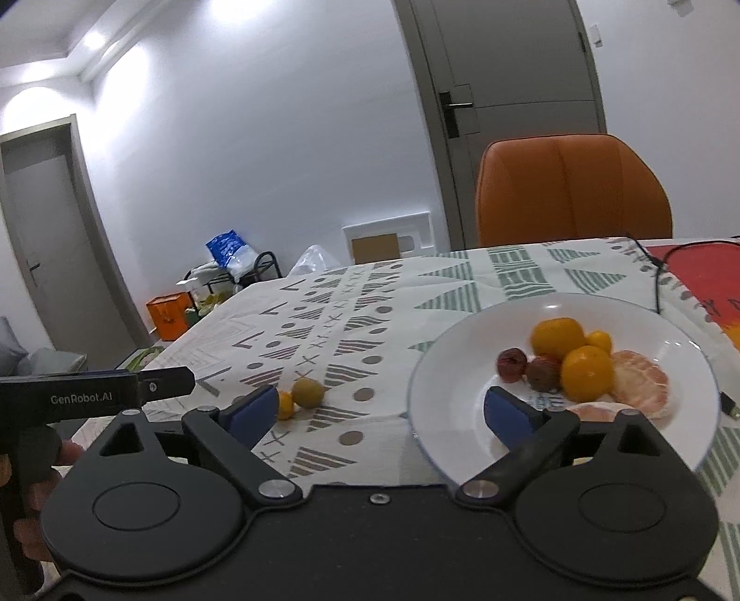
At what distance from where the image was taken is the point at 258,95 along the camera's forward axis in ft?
5.22

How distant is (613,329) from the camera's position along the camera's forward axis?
0.22m

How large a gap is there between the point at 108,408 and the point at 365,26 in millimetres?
1825

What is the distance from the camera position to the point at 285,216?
188.0 centimetres

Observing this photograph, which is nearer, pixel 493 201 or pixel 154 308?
pixel 493 201

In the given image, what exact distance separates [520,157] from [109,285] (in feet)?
9.38

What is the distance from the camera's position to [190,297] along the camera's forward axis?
213.6cm

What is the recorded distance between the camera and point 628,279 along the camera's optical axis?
318mm

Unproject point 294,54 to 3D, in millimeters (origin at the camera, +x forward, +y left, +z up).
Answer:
(1448, 401, 1275)

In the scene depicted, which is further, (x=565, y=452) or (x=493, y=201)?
(x=493, y=201)

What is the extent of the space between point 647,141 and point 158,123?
2663mm

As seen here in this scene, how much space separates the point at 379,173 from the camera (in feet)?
5.43

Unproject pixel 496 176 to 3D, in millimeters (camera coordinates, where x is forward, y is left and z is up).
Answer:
(654, -259, 257)

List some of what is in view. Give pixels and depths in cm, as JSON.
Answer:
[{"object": "white plate", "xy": [445, 371], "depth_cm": 23.8}, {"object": "greenish fruit", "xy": [308, 392], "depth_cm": 27.4}]

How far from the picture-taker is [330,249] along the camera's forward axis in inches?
74.75

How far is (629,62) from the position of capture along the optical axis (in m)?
0.80

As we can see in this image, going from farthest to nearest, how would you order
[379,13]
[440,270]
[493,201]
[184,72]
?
1. [184,72]
2. [379,13]
3. [493,201]
4. [440,270]

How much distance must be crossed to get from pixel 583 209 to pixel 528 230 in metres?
0.17
